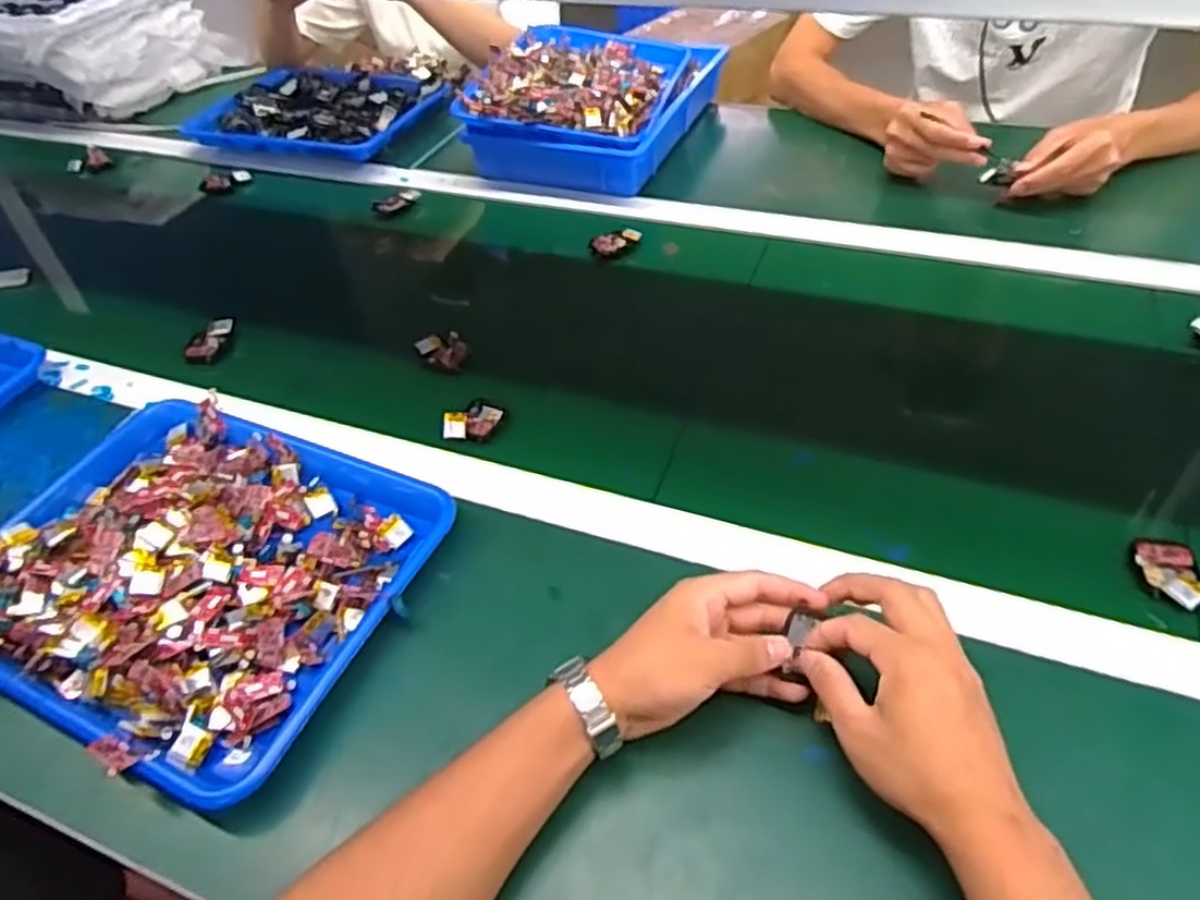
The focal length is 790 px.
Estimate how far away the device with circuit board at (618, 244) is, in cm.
87.4
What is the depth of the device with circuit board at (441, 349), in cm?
76.2
